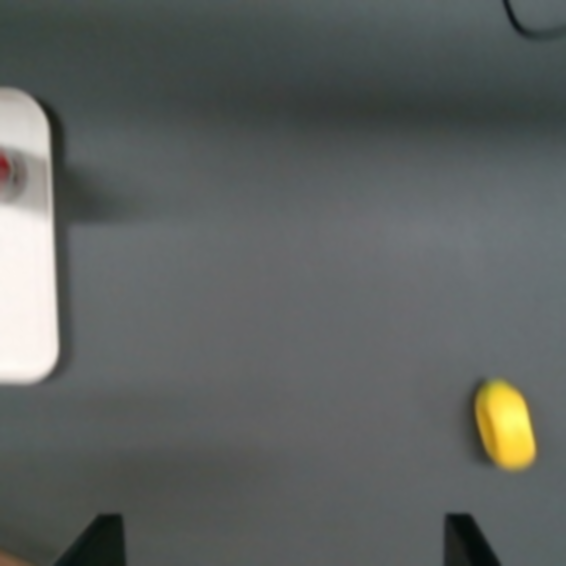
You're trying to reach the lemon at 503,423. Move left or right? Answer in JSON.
{"answer": "right"}
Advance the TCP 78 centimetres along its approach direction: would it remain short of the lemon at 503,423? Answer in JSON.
{"answer": false}
